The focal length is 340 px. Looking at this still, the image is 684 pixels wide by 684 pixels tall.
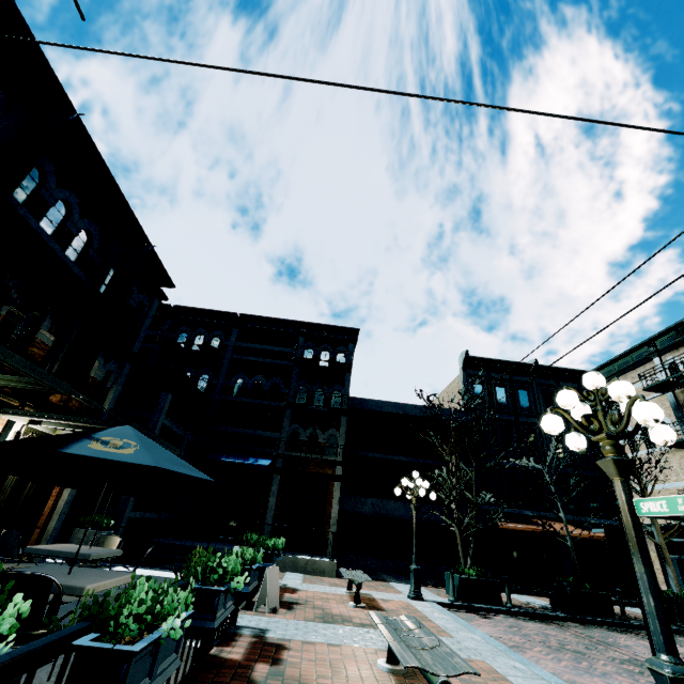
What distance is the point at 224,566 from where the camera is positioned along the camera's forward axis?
3.43 metres

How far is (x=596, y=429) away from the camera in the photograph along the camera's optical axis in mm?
4066

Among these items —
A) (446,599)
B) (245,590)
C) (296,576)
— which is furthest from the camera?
(296,576)

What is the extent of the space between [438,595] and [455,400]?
16958 millimetres

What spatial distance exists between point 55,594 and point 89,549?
284 cm

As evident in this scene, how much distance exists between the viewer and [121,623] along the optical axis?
5.77 feet

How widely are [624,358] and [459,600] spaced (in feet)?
54.8

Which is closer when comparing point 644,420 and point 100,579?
point 644,420

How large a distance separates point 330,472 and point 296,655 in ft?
41.0

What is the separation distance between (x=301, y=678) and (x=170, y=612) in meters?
3.26

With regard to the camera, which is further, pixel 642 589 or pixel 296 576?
pixel 296 576

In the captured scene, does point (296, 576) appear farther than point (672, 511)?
Yes

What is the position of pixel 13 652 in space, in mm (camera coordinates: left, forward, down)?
(1323, 1377, 1250)

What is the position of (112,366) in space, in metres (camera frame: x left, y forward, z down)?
(7.69, 11.48, 0.81)

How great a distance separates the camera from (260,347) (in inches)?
796

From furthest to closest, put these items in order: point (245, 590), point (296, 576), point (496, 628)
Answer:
point (296, 576) > point (496, 628) > point (245, 590)

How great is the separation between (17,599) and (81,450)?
227 centimetres

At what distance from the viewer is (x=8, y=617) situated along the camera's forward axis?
168cm

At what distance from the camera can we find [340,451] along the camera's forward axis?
693 inches

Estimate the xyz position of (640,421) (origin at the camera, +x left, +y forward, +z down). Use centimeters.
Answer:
(-306, 350, 81)

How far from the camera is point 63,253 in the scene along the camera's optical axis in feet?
29.0

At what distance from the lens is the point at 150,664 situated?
6.28ft

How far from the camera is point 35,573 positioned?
3.07 m
